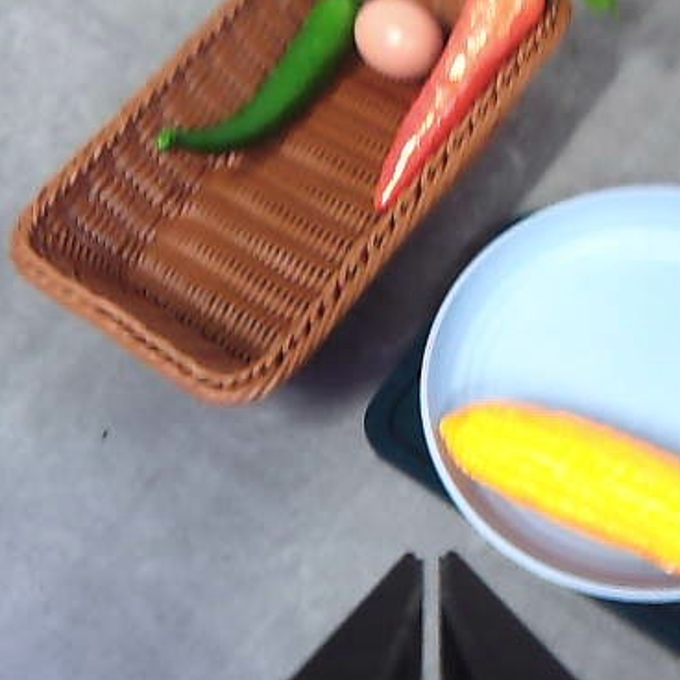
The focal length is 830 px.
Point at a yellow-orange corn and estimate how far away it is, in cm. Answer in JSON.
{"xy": [595, 483], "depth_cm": 33.9}
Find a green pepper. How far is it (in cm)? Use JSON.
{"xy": [274, 74], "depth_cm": 50.5}
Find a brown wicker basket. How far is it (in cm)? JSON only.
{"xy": [174, 250], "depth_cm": 47.9}
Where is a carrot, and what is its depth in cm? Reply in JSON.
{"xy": [459, 74], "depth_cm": 43.2}
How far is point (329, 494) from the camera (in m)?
0.409
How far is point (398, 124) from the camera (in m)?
0.489
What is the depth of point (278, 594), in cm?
39.1
